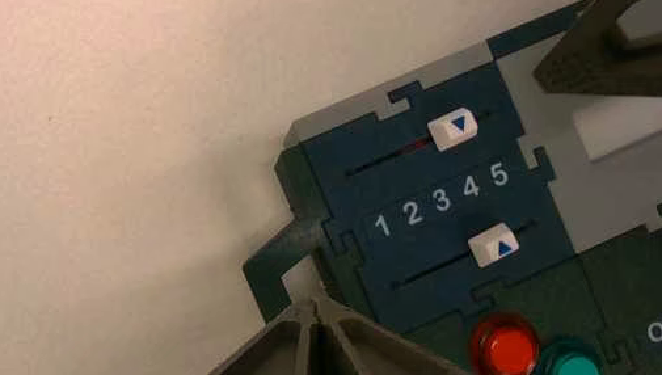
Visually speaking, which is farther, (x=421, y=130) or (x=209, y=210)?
(x=209, y=210)

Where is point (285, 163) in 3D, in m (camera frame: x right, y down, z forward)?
(-0.022, -0.011, 0.261)

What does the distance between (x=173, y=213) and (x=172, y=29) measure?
0.366ft

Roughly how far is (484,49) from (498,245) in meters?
0.092

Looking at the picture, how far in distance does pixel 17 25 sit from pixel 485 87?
27.0 centimetres

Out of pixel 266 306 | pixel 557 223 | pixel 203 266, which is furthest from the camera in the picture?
pixel 203 266

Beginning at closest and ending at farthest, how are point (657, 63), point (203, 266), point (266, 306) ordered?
point (657, 63) < point (266, 306) < point (203, 266)

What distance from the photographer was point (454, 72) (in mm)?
273

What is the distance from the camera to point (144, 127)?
33.6 cm

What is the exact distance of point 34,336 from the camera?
1.048 feet

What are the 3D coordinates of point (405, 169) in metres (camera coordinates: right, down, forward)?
(0.034, -0.008, 0.267)

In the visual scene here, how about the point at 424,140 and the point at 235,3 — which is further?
the point at 235,3

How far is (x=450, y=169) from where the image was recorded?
27.0 cm

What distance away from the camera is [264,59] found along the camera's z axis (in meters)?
0.348

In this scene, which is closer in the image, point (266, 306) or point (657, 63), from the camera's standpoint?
point (657, 63)

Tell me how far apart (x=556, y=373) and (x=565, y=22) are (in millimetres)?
164

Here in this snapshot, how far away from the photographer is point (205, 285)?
1.101ft

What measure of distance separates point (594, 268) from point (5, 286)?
0.321 metres

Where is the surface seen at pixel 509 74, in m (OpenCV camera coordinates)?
(0.083, -0.053, 0.277)

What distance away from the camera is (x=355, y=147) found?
0.264 metres

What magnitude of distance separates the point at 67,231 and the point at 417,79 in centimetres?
21.9

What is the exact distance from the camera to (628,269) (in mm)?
281

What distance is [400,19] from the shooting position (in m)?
0.362
